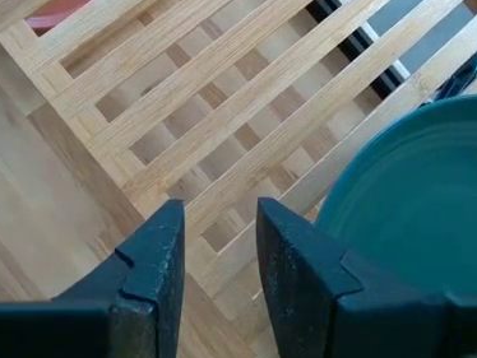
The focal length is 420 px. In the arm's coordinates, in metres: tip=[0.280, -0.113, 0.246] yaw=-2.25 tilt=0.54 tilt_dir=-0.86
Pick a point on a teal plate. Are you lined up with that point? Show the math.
Teal plate: pixel (458, 222)
Where the gripper would land: (185, 217)
Offset right in the image: about 0.130 m
Offset up in the image: about -0.002 m
Image right, in the arm's axes = (cos(yaw), sin(yaw)) = (cos(-2.25), sin(-2.25)) = (-0.628, -0.778)
Image up, in the arm's axes = (-sin(yaw), cos(yaw)) = (0.778, -0.628)
Move = offset right * image right + offset up * image up = 0.130 * (-0.628, -0.778) + (-0.002) * (0.778, -0.628) = (-0.083, -0.100) m
Goal = tip + move = (0.280, -0.113) + (-0.083, -0.100) = (0.197, -0.213) m
Distance to move = sqrt((-0.083)^2 + (-0.100)^2) = 0.130 m
Lined up (within 0.02 m)? 0.130 >= 0.02, so no
